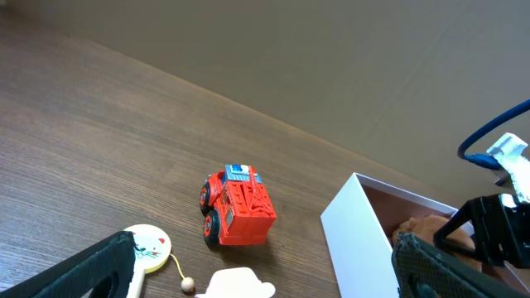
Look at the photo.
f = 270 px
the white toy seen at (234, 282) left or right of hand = left
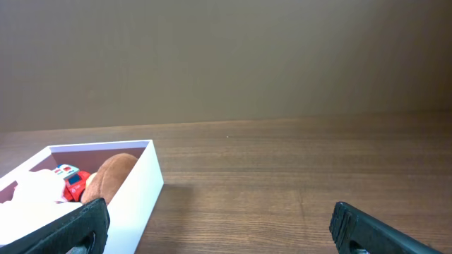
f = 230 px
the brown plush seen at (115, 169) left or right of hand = left
